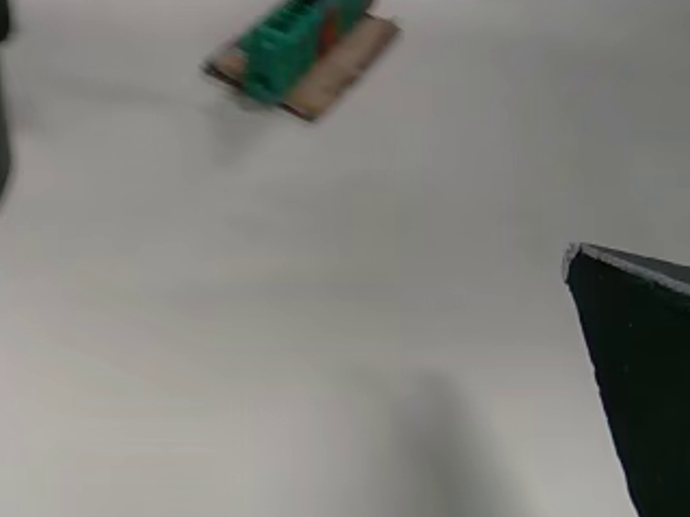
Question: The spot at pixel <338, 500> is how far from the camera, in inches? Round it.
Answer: 5 inches.

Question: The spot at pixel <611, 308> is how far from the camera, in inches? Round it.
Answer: 4 inches.

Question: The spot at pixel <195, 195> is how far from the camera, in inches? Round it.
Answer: 6 inches.

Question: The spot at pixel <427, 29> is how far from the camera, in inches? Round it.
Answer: 8 inches.

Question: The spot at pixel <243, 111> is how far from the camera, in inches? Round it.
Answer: 7 inches.

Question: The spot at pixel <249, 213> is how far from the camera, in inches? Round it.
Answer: 6 inches.

